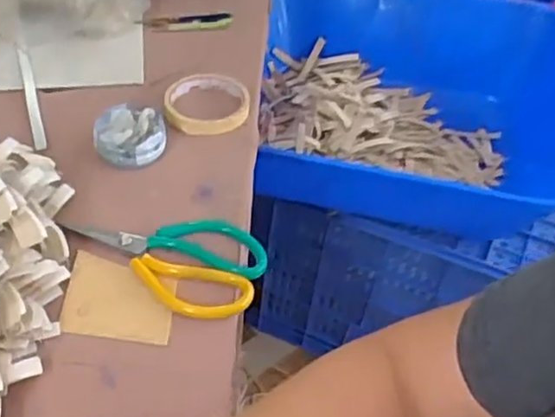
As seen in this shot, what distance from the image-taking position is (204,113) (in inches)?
28.75

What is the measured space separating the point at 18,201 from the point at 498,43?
3.271ft

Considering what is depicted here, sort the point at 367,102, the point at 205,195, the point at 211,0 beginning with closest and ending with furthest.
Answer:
the point at 205,195
the point at 211,0
the point at 367,102

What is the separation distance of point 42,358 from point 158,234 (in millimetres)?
152

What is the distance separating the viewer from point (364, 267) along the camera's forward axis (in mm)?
1161

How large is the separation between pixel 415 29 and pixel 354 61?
11.9 centimetres

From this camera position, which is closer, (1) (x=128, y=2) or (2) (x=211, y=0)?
(1) (x=128, y=2)

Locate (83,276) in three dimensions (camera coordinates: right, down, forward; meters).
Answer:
(-0.164, 0.057, 0.551)

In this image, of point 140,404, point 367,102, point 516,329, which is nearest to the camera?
point 516,329

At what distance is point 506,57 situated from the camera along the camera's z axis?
1.27 m

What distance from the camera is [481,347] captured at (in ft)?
1.13

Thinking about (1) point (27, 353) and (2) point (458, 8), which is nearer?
(1) point (27, 353)

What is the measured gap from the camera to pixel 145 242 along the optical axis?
1.889 feet

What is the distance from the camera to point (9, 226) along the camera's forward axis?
0.49m

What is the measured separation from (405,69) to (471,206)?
0.44 meters

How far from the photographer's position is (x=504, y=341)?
1.109 ft

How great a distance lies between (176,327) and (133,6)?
46.8 centimetres

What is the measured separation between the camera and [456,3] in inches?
52.64

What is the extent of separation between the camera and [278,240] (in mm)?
1236

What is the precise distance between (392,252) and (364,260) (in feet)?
0.18

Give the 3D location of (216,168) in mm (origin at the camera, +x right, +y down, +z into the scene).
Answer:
(-61, -39, 660)

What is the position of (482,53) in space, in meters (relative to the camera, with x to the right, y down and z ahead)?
(0.347, -0.265, 1.280)

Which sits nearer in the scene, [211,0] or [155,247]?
[155,247]
